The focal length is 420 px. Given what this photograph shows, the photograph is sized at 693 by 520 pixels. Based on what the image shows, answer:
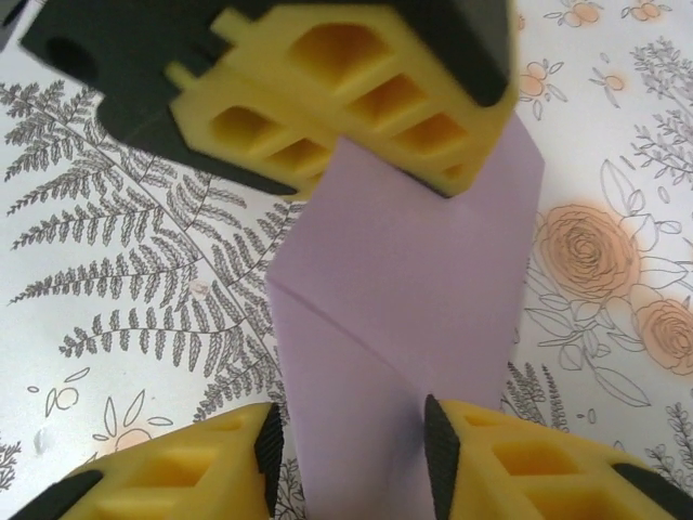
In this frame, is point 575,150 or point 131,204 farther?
point 575,150

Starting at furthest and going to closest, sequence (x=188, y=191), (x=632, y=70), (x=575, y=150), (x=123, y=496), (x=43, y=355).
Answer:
(x=632, y=70)
(x=575, y=150)
(x=188, y=191)
(x=43, y=355)
(x=123, y=496)

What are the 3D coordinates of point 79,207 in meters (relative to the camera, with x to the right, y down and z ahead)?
(-0.090, -0.017, 0.140)

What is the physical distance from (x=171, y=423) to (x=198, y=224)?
0.063 m

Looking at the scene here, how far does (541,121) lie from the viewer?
177mm

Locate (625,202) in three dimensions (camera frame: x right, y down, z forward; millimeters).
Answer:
(111, -23, 168)

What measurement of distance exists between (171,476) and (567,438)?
2.65 inches

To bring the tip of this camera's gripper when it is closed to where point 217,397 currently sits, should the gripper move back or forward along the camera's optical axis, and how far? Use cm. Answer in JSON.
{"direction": "forward", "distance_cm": 3.2}

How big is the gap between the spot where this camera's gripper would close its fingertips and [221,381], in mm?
52

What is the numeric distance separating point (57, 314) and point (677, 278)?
0.216m

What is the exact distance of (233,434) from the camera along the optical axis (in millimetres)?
74

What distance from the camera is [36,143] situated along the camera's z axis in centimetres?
14.6

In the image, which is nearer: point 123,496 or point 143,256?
point 123,496

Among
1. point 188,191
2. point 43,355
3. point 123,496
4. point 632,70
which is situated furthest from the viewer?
point 632,70

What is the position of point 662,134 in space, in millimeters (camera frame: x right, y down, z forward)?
(137, -55, 183)

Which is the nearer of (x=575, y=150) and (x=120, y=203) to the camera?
(x=120, y=203)

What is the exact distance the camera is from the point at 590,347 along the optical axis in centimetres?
14.5

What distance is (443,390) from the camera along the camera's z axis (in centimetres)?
11.9

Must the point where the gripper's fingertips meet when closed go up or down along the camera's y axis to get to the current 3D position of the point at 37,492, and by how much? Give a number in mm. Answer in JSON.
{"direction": "down", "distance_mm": 27}

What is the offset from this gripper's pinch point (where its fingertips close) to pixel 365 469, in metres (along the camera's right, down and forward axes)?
(0.003, 0.017, 0.012)

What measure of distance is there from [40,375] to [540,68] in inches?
8.74

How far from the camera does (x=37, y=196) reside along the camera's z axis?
0.140 m

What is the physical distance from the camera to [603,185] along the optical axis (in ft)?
0.556

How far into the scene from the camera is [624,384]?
142mm

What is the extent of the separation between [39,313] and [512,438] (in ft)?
0.443

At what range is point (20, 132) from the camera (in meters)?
0.147

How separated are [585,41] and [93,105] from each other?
0.215m
